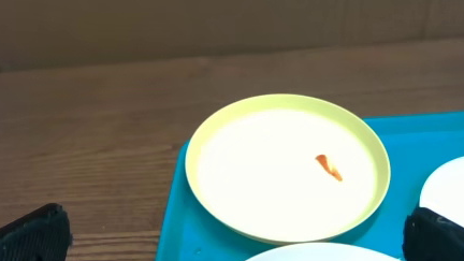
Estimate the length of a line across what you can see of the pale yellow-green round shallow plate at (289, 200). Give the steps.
Physical size ~ 18.2 cm
Edge pixels: (186, 169), (389, 169)
Size in pixels = 389 - 186 = 203 px
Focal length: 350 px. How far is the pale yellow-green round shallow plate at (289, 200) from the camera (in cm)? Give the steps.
Depth = focal length * physical size / size in pixels = 350 * 18.2 / 203 = 31.4 cm
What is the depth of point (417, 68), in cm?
51.5
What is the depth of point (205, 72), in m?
0.557
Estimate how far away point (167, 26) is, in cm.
59.8
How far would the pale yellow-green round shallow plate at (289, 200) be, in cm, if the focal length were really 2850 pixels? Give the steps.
Depth = focal length * physical size / size in pixels = 2850 * 18.2 / 203 = 255.5 cm
